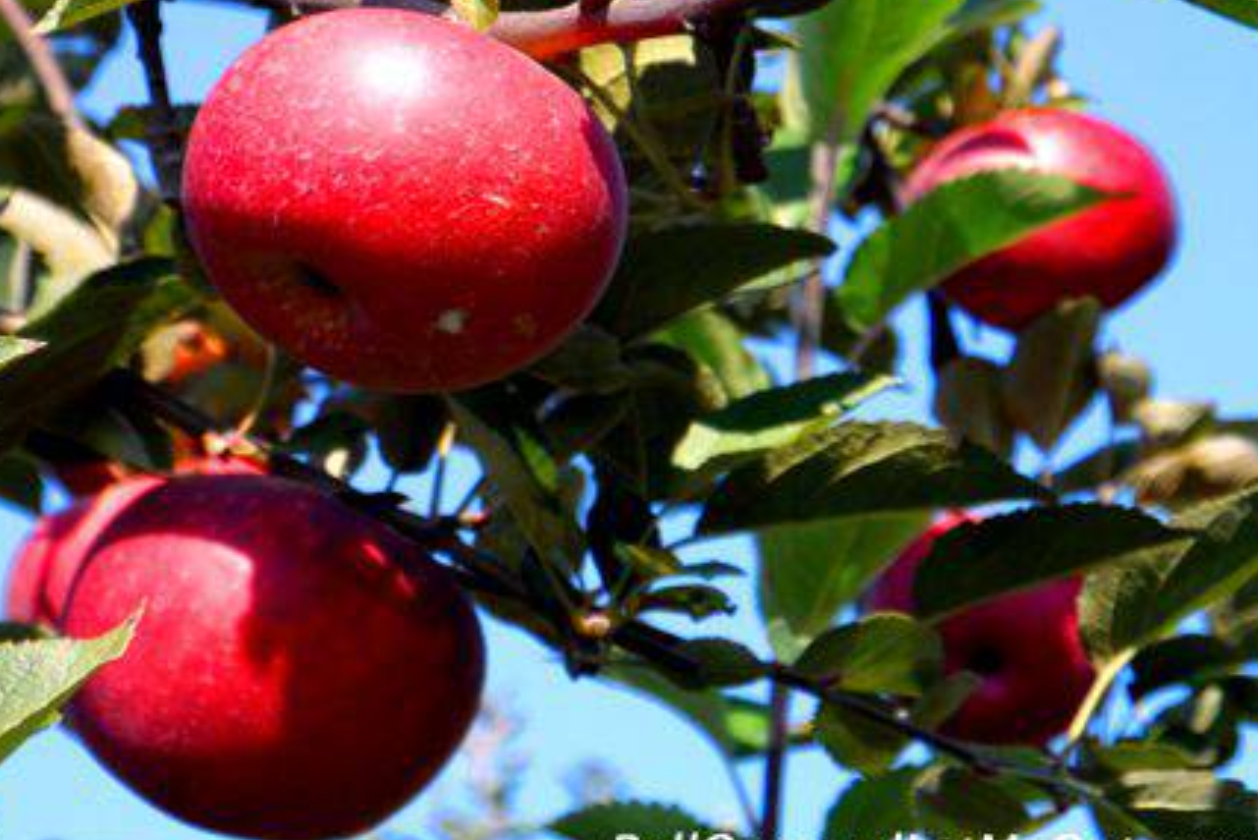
- At what distance from the camera does the large red apple at (402, 198) appear? Say it as you would aloud.
- sixty centimetres
- Quick sanity check: the point at (458, 632) more than 110 centimetres out from the camera?
- no
- quick q: the point at (160, 670) farther from cam than the point at (1168, 431)?
- no
- What's the depth of the point at (113, 204) in this frame? Say it as you would aloud.
- eighty-nine centimetres
- What's the straight distance from the point at (1168, 431) over to the large red apple at (402, 198)? Say it as you would aloud.
- forty-four centimetres
- From the point at (458, 632), how far is the point at (113, 204)? Say it as you would aloud.
- nineteen centimetres
